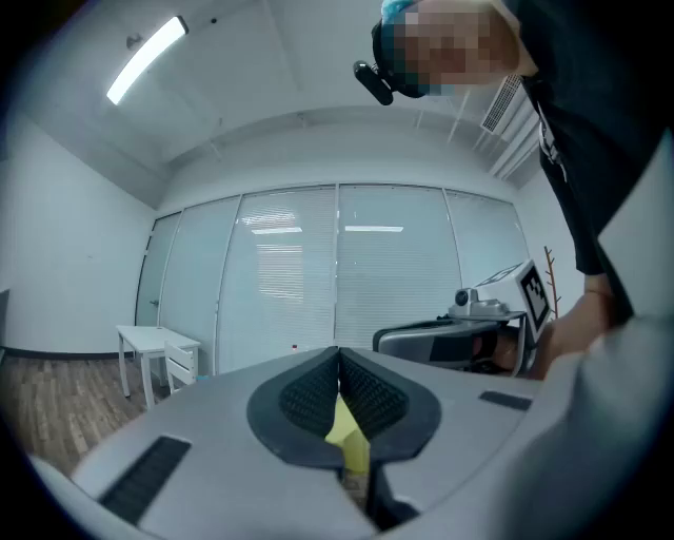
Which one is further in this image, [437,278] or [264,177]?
[264,177]

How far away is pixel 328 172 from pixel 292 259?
0.994m

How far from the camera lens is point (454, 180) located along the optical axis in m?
1.361

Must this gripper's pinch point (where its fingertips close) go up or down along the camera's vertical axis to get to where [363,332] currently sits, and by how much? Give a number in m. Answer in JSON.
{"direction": "down", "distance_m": 0.431}

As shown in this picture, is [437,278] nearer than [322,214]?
Yes

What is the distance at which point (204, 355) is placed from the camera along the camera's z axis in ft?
3.890

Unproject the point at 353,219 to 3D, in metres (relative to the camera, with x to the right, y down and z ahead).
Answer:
(0.146, -0.443, 1.372)

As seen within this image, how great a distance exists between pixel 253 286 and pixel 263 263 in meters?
0.230

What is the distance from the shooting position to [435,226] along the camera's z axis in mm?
1283

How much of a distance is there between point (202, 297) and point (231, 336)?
1.734 ft

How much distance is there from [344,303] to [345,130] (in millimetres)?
2100

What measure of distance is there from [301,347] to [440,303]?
1174 millimetres

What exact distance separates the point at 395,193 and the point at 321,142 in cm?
112.9

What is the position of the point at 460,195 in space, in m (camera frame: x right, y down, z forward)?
(1.297, -0.775, 1.323)

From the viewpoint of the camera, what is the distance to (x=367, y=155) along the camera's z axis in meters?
1.519

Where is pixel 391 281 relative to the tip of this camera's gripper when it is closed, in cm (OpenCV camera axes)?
(42.4, 3.9, 111.1)

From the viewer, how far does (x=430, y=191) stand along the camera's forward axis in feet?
4.491

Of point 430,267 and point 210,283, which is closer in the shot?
point 430,267

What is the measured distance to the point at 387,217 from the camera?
1.346 metres

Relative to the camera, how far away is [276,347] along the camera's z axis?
46.68 inches

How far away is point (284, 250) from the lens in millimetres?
1370

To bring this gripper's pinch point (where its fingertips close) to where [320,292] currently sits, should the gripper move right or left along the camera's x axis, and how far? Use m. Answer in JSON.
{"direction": "left", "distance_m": 0.139}

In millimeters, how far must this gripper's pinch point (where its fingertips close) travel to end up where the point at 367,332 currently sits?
1150

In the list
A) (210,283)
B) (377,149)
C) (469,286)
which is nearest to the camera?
(469,286)

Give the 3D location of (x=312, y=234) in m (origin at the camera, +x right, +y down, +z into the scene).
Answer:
(-0.219, -0.310, 1.380)

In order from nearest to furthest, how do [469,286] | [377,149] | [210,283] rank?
[469,286] < [210,283] < [377,149]

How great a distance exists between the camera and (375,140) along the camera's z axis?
5.131 ft
